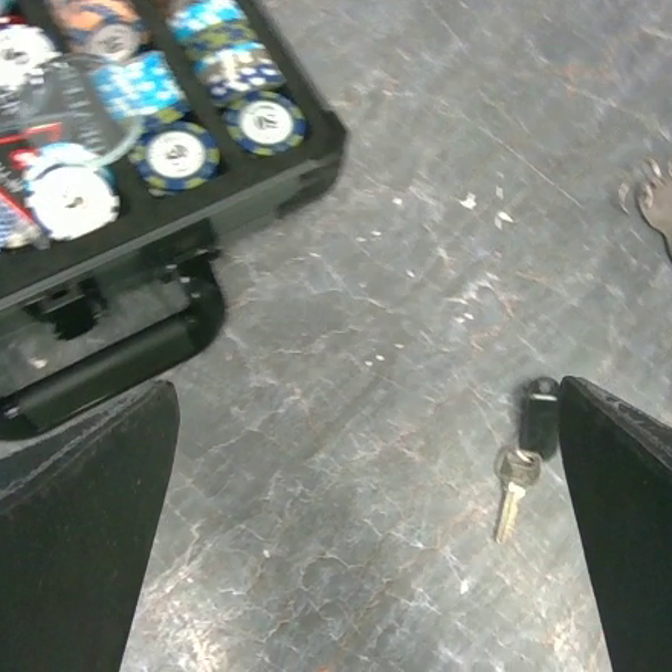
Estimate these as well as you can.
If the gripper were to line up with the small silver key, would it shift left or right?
right
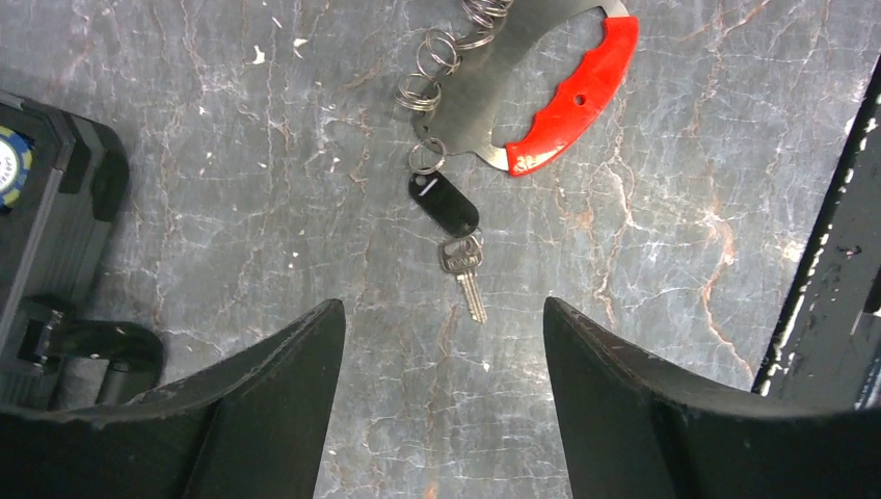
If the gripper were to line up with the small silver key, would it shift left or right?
right
